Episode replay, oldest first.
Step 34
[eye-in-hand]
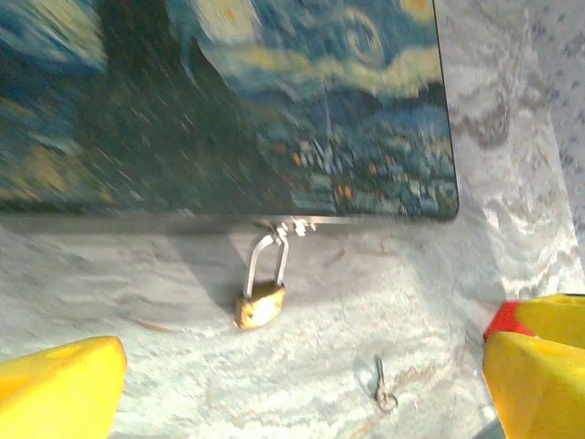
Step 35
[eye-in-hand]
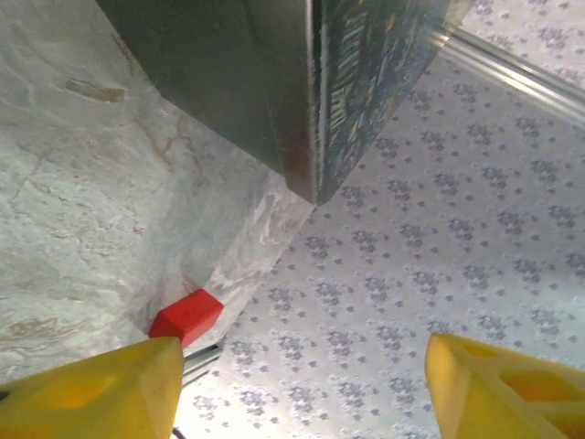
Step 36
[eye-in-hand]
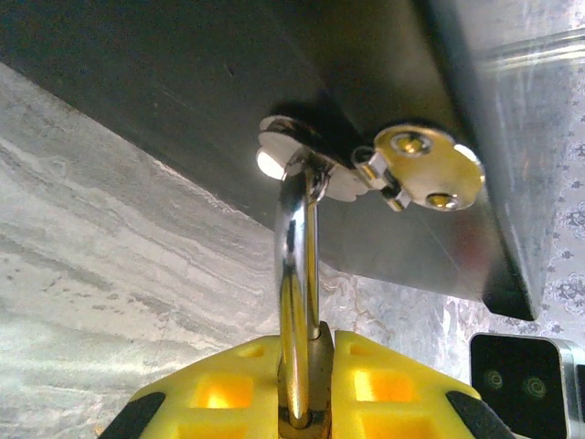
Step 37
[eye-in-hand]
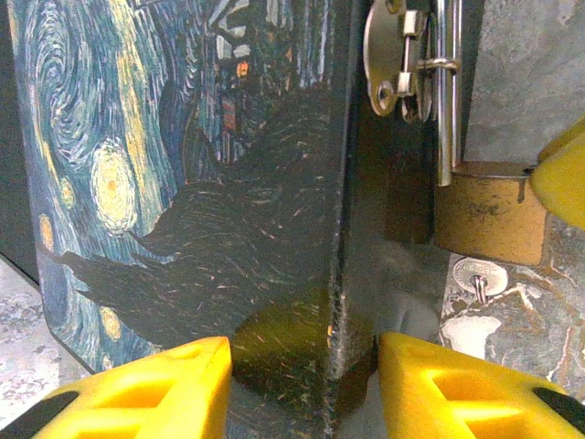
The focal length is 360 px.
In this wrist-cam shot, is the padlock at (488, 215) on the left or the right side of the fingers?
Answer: I'm going with right.
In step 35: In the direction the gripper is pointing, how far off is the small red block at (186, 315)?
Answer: Something like 169 mm.
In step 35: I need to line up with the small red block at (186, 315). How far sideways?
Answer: For the small red block at (186, 315): 97 mm left.
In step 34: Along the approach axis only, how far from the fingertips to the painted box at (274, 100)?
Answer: The painted box at (274, 100) is 100 mm ahead.
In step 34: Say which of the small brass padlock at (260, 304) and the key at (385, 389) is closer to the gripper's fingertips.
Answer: Go with the small brass padlock.
